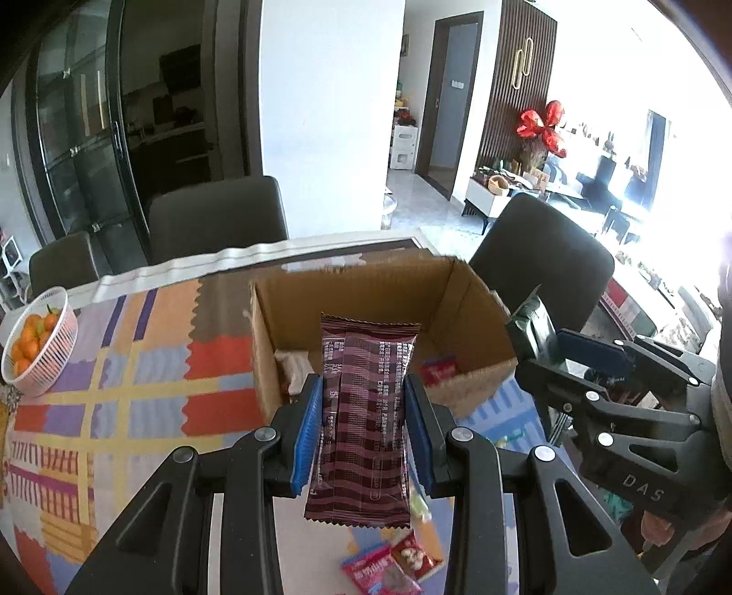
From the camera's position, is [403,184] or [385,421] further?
[403,184]

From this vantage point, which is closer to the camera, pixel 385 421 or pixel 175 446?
pixel 385 421

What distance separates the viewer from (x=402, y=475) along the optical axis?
0.329 ft

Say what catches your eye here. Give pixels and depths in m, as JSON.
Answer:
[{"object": "red packet", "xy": [439, 371], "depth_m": 0.339}, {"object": "open cardboard box", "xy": [380, 293], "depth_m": 0.322}, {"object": "maroon patterned snack pack", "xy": [364, 421], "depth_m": 0.110}, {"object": "desk", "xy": [137, 366], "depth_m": 0.336}, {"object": "pale wrapper", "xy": [295, 364], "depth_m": 0.324}]

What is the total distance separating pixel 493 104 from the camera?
168.8 cm

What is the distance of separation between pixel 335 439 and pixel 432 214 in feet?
8.462

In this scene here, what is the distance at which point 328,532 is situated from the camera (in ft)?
0.748

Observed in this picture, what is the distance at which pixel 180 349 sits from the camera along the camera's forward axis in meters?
0.371

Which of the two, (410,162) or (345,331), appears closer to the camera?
(345,331)

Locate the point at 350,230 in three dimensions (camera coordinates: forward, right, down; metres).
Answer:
(1.494, -0.068, -0.442)

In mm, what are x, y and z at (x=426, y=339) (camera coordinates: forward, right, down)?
(406, 94, 41)

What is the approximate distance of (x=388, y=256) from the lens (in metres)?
0.574

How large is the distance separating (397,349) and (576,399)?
0.295 feet

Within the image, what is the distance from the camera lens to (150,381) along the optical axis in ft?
1.061

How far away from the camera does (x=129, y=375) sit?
0.323 meters

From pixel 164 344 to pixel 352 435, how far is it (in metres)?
0.415

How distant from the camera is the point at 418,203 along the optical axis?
8.377 feet

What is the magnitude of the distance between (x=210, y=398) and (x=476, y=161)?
2.592 m
